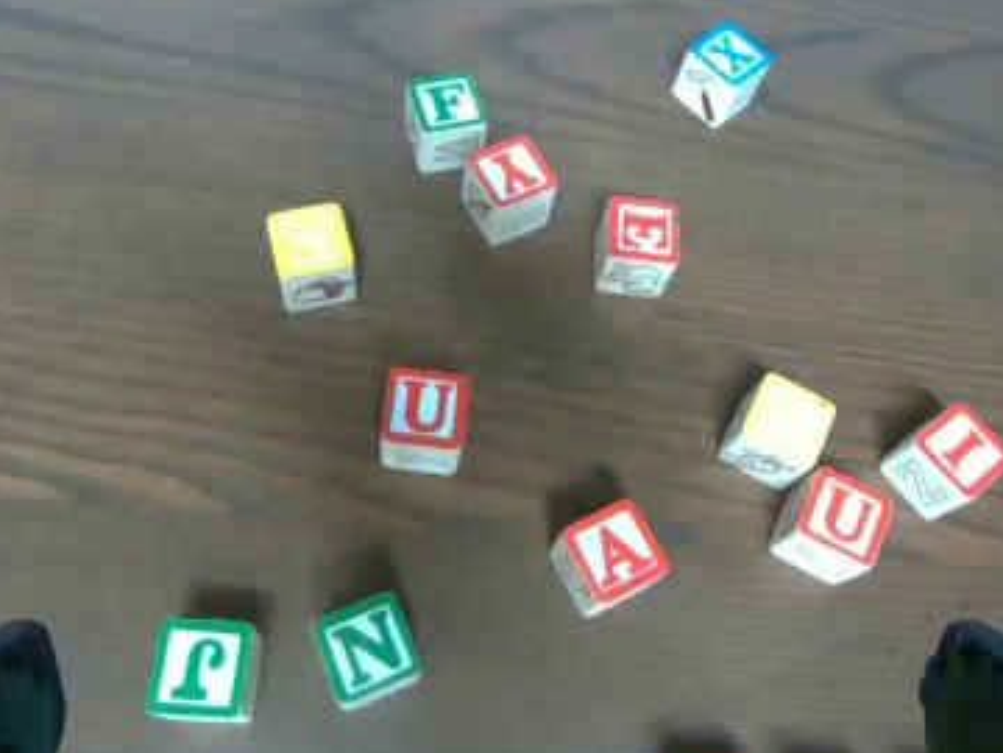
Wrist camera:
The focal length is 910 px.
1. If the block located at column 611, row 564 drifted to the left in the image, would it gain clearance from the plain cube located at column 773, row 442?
yes
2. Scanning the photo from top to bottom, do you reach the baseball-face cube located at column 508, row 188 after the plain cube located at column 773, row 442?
no
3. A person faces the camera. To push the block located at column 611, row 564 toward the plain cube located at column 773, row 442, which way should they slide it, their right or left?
left
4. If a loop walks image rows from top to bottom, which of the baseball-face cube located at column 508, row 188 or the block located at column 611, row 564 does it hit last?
the block
